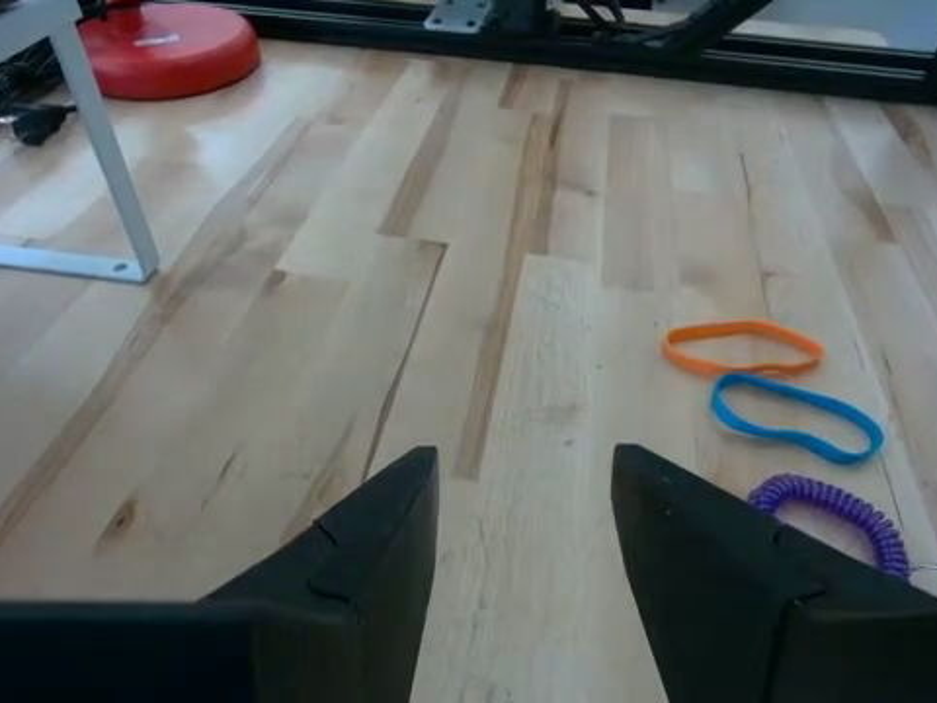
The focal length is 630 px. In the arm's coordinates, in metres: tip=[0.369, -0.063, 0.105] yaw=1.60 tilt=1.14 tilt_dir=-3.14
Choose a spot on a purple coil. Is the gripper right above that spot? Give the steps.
Purple coil: at (785, 487)
Going straight down, the gripper lands at: (487, 697)
Error right in the image ≈ 0.120 m
Error up in the image ≈ 0.077 m
Image right, in the arm's axes = (cos(yaw), sin(yaw)) = (cos(1.60), sin(1.60)) = (-0.029, 1.000)
Image up, in the arm's axes = (-sin(yaw), cos(yaw)) = (-1.000, -0.029)
Move = error right · image right + error up · image up = 0.120 · (-0.029, 1.000) + 0.077 · (-1.000, -0.029) = (-0.080, 0.118) m
Goal = tip + move = (0.369, -0.063) + (-0.080, 0.118) = (0.289, 0.055) m
Distance to move = √((-0.080)² + 0.118²) = 0.143 m
Lined up (within 0.02 m)? 0.143 ≥ 0.02, so no
